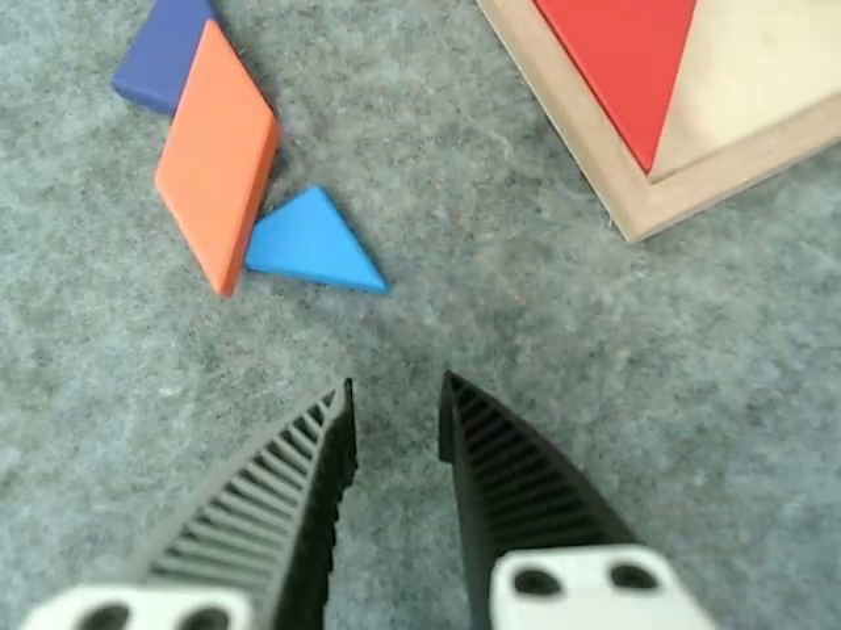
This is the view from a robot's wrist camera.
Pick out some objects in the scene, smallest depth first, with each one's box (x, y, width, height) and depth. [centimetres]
- orange parallelogram block: [155, 21, 125, 276]; 14.6 cm
- light blue triangle: [244, 186, 145, 107]; 15.0 cm
- red triangle: [535, 0, 160, 172]; 15.9 cm
- wooden puzzle tray: [478, 0, 363, 242]; 16.3 cm
- dark blue block: [112, 0, 104, 117]; 16.5 cm

